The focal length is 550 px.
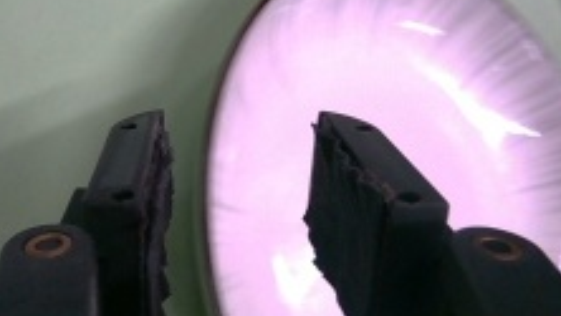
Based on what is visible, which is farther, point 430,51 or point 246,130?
point 430,51

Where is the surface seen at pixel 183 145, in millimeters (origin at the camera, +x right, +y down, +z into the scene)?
(-29, -4, 162)

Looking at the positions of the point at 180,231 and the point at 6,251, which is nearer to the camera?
the point at 6,251

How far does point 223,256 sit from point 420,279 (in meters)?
0.081

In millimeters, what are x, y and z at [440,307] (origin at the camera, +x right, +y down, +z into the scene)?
(21, 20, 80)

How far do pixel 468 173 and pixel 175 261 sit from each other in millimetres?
126

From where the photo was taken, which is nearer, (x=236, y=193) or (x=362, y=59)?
(x=236, y=193)

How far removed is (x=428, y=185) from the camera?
83 mm

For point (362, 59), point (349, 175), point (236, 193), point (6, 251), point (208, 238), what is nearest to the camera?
point (6, 251)

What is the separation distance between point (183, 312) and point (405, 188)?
0.302 ft

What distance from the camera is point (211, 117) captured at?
0.467ft

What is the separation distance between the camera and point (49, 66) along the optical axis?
0.140 m

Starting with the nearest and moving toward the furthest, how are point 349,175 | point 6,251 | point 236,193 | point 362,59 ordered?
point 6,251, point 349,175, point 236,193, point 362,59

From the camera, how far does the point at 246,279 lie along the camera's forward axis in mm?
158

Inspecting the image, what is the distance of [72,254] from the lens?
2.62 inches

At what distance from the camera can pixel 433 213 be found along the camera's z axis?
7.8 cm

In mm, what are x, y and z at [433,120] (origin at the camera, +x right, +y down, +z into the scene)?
(56, -14, 218)

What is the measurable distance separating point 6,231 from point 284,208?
8.2 centimetres

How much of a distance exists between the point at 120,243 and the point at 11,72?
8.3 centimetres

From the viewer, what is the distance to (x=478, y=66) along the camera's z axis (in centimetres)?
22.3

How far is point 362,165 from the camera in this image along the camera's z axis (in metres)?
0.090

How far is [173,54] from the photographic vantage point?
0.166 meters

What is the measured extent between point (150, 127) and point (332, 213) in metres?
0.036
